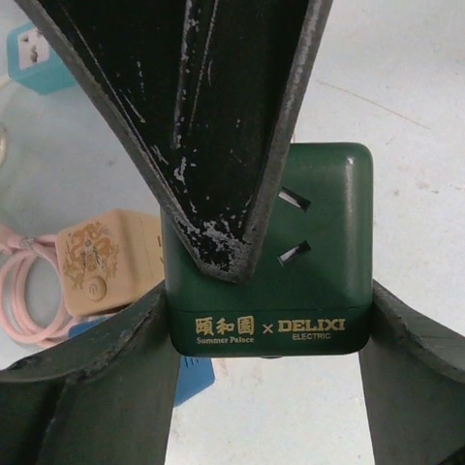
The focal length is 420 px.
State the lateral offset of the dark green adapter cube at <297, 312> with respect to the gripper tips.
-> 7 millimetres right
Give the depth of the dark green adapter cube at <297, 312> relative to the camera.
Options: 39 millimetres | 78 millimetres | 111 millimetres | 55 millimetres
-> 111 millimetres
